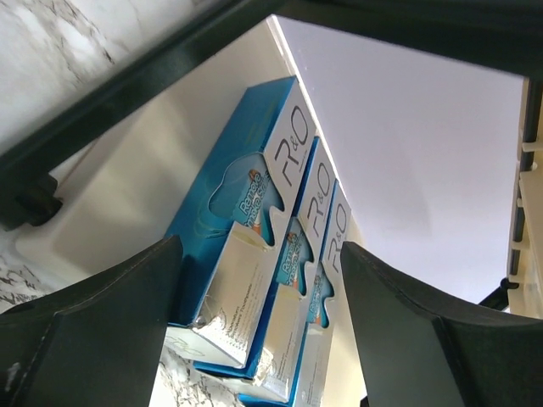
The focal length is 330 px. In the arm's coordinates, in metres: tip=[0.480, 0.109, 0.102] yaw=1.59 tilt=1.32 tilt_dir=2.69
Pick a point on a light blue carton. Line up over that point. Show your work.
Light blue carton: pixel (232, 216)
Going straight down, the gripper lands at: (227, 250)
Error right in the picture ≈ 0.006 m
Error up in the picture ≈ 0.017 m
Picture right, in the arm's axes = (cos(yaw), sin(yaw)) = (cos(1.59), sin(1.59)) = (-0.019, 1.000)
Picture up, in the arm's axes = (-sin(yaw), cos(yaw)) = (-1.000, -0.019)
Move = error right × picture right + error up × picture up = 0.006 × (-0.019, 1.000) + 0.017 × (-1.000, -0.019) = (-0.017, 0.006) m
Target = tip + move = (0.480, 0.109) + (-0.017, 0.006) = (0.463, 0.115) m
Length of the move = √((-0.017)² + 0.006²) = 0.018 m
Lined up already (within 0.02 m)? 0.018 < 0.02, so yes
